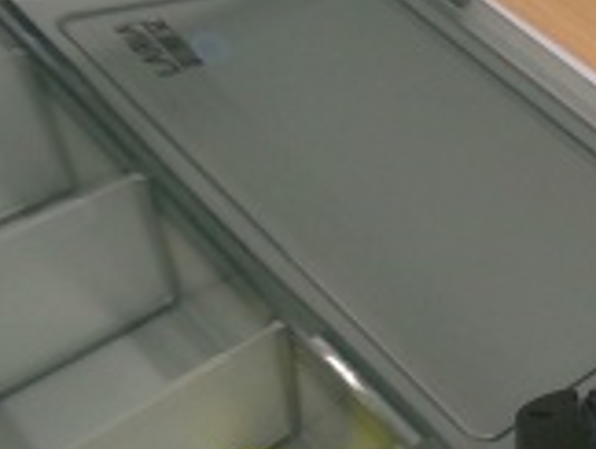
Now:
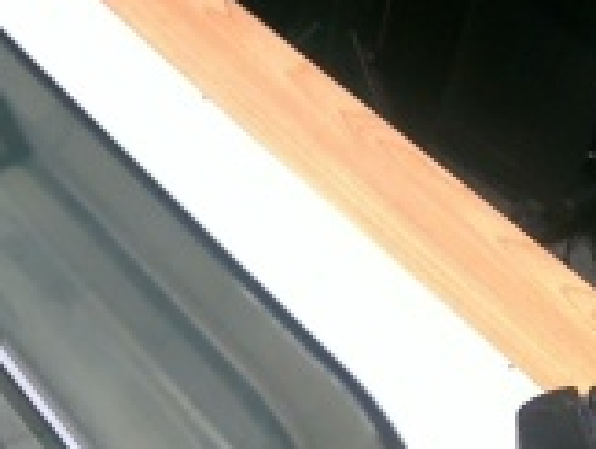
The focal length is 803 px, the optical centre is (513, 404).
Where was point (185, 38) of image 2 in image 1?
out of view
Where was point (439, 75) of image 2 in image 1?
out of view
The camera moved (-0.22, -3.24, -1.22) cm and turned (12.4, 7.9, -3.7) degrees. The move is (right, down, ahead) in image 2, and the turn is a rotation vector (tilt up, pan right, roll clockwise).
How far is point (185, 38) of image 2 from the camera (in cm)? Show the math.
Match in image 1: out of view, so can't triangulate
Estimated depth: about 43.6 cm
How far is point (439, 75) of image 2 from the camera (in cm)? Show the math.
Match in image 1: out of view, so can't triangulate
Estimated depth: about 149.2 cm
